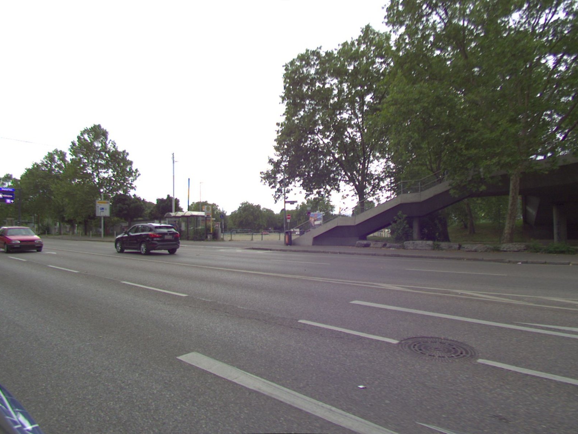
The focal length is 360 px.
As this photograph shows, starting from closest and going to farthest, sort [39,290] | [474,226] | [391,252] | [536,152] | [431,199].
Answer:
[39,290], [536,152], [391,252], [431,199], [474,226]

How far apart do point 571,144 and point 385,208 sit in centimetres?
1071

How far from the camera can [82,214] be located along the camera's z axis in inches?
1790

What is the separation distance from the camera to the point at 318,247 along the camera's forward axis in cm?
2362

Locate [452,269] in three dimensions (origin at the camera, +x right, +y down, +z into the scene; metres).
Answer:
(5.45, 1.70, 12.04)

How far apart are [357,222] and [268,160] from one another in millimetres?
10337

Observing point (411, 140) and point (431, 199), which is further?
point (431, 199)

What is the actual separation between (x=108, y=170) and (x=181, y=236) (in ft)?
116

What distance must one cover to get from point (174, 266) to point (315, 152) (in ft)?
73.3

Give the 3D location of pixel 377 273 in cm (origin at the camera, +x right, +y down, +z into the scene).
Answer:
(265, 163, 1082)

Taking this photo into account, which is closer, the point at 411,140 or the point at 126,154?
the point at 411,140

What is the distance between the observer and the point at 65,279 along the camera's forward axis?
380 inches

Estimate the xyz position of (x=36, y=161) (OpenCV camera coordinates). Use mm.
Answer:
(-41024, -8736, 58374)

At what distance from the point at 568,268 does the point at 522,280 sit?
4.56m

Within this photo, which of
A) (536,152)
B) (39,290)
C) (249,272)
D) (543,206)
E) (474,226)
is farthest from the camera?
(474,226)

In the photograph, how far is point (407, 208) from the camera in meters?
24.2

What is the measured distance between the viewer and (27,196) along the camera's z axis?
59.3 meters

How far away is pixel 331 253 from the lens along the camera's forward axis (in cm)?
2078

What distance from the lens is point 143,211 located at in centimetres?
4445

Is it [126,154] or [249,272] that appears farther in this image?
[126,154]

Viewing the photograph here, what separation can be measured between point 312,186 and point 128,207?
25345mm

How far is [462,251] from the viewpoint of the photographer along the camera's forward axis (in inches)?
769

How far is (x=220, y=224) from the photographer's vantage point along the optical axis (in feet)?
112
